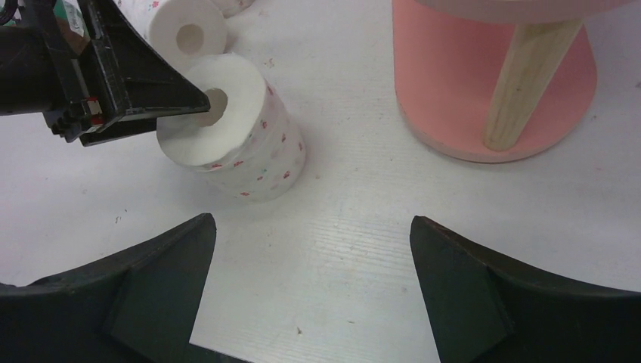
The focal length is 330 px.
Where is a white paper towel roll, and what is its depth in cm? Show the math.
Pixel: (239, 143)
Edge pixels: (209, 179), (267, 84)
Size in the image = √((267 − 209)² + (179 − 84)²) = 111 px
Real size ≈ 9.6 cm
Depth = focal length × real size / size in the image = 330 × 9.6 / 111 = 28.5 cm
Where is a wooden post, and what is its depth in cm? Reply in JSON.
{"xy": [541, 41], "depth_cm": 17.1}
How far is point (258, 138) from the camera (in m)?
0.275
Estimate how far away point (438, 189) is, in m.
0.320
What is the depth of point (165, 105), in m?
0.248
